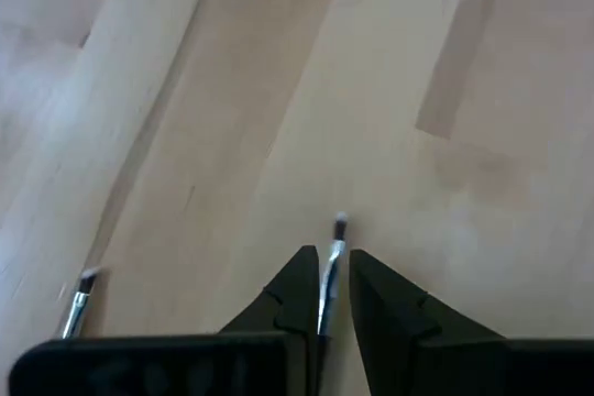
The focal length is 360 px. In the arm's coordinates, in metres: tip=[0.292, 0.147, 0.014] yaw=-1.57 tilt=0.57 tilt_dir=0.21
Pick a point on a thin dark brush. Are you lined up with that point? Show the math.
Thin dark brush: pixel (332, 272)
Going straight down, the gripper lands at: (338, 264)
Error right in the image ≈ -0.002 m
Error up in the image ≈ -0.003 m
Image right, in the arm's axes = (cos(yaw), sin(yaw)) = (cos(-1.57), sin(-1.57)) = (0.001, -1.000)
Image up, in the arm's axes = (-sin(yaw), cos(yaw)) = (1.000, 0.001)
Move = error right × image right + error up × image up = -0.002 × (0.001, -1.000) + (-0.003) × (1.000, 0.001) = (-0.003, 0.002) m
New position = tip + move = (0.292, 0.147) + (-0.003, 0.002) = (0.289, 0.149) m
Length of the move = √((-0.003)² + 0.002²) = 0.004 m
Lined up (within 0.02 m)? 0.004 < 0.02, so yes
